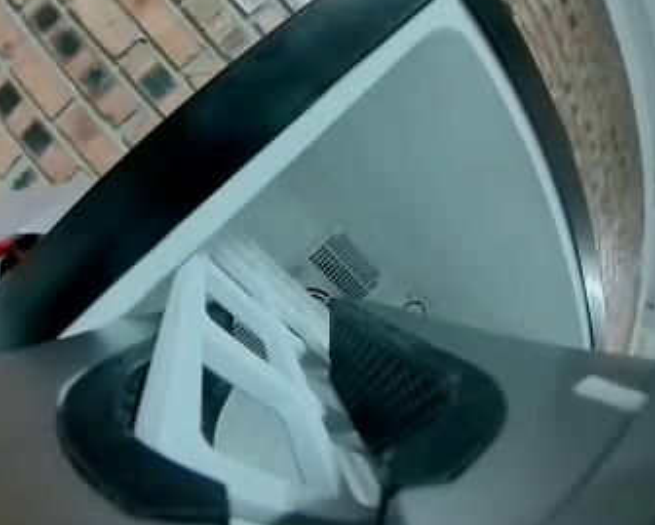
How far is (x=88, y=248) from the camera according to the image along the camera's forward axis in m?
0.060

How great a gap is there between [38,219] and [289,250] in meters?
0.225

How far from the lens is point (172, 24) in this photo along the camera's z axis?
0.858 ft

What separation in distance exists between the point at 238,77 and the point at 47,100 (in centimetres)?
41.3

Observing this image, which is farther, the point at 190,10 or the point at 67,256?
the point at 190,10

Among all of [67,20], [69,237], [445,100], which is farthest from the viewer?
[67,20]

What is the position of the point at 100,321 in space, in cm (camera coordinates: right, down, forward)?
(-6.0, 2.0, 6.9)

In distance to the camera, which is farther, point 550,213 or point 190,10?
point 190,10

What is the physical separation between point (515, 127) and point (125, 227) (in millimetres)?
136

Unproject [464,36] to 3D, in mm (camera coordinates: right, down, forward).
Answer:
(50, -71, 77)

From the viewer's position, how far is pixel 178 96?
308mm

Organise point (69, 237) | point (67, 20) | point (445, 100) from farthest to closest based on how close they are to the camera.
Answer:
1. point (67, 20)
2. point (445, 100)
3. point (69, 237)

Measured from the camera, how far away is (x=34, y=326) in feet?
0.204

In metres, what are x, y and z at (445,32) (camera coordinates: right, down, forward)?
(0.043, -0.073, 0.077)

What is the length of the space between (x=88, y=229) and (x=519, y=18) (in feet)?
2.760

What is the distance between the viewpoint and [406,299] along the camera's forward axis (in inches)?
15.36

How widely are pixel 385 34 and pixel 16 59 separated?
480 mm

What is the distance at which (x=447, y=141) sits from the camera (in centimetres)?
12.9

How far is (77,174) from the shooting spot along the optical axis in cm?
29.6

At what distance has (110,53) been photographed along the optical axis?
24.7 centimetres

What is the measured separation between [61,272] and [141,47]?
1.240ft

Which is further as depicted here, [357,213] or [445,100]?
[357,213]

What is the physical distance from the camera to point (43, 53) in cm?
20.7
